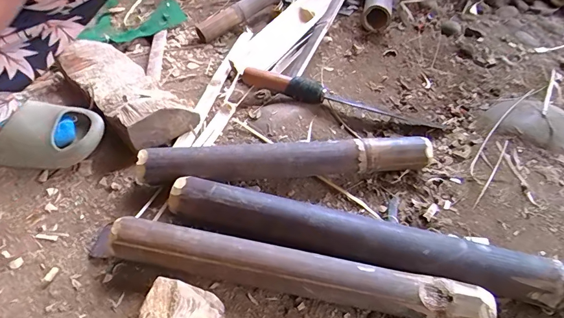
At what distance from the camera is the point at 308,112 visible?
58.9cm

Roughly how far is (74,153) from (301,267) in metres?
0.337

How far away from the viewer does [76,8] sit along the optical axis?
17.52 inches

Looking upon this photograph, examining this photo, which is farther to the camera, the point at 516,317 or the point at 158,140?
the point at 158,140

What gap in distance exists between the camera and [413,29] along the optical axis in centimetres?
80.4

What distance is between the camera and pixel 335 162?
477 millimetres

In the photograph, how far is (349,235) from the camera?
1.266 ft

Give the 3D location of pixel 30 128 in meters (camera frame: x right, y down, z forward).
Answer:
(-0.337, -0.040, 0.489)

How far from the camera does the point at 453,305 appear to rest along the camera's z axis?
0.340 m

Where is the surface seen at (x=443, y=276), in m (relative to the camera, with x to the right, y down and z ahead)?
(0.161, 0.116, 0.364)

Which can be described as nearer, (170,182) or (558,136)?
(170,182)

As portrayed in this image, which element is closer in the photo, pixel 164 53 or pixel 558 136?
pixel 558 136

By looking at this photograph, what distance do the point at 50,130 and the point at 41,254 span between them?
0.566 ft

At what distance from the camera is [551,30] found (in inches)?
33.49

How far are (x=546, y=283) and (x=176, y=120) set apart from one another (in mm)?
473

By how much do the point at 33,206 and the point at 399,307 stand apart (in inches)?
17.58

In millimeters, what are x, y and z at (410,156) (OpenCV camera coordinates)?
(170, -3, 487)

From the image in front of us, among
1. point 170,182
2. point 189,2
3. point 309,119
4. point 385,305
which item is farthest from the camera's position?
point 189,2

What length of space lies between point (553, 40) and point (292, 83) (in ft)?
2.111

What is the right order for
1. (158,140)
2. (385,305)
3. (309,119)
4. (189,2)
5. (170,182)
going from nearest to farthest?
(385,305)
(170,182)
(158,140)
(309,119)
(189,2)

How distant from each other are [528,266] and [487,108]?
1.148 ft

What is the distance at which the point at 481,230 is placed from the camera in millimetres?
447

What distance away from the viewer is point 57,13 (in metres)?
0.436
